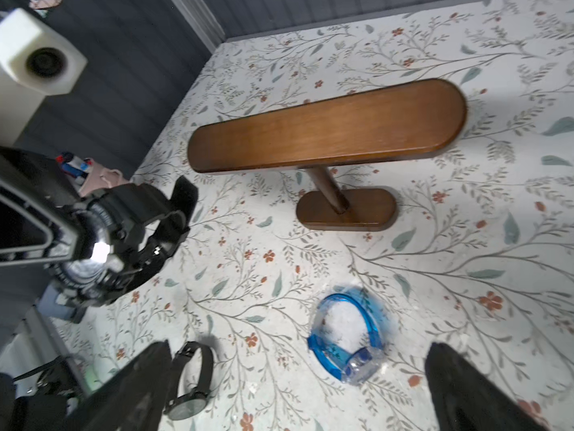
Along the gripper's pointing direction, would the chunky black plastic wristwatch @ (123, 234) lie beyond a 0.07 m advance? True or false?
False.

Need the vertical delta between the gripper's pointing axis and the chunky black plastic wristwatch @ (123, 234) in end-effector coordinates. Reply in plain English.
Move 0.011 m up.

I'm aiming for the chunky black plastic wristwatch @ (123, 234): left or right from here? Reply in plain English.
Left.

